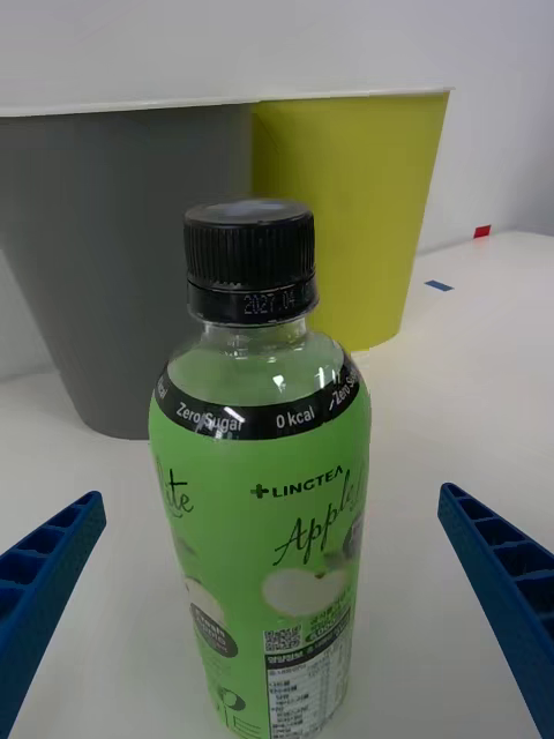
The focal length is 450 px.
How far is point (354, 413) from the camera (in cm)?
11.3
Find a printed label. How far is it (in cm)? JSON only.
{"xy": [277, 554], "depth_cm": 11.7}
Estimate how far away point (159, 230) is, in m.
0.267
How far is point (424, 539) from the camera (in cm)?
26.5
